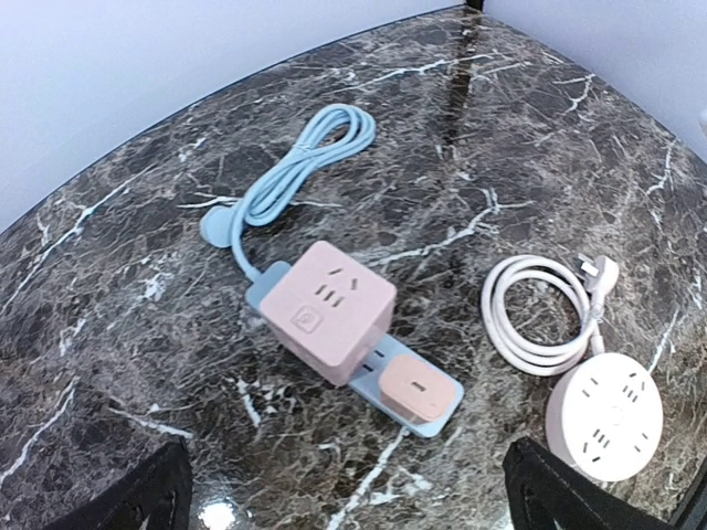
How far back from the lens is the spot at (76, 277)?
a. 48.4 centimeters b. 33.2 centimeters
b
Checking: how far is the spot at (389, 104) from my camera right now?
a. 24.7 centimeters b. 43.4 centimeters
b
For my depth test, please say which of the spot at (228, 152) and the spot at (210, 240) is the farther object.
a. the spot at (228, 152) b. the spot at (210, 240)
a
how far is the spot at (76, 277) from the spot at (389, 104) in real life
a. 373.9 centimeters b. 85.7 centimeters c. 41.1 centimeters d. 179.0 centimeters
c
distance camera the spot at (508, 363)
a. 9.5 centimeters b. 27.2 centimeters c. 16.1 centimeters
b
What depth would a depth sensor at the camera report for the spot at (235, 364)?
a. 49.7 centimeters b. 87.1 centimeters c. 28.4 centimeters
c
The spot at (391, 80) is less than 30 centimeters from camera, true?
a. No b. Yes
a
